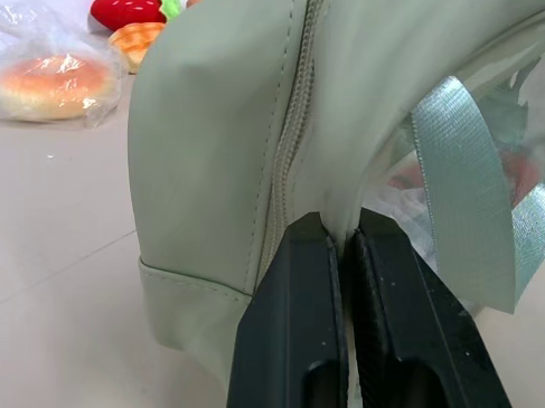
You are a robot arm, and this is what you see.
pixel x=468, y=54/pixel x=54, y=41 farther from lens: pixel x=54, y=41
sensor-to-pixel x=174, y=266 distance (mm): 143
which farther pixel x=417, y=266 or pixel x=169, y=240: pixel x=169, y=240
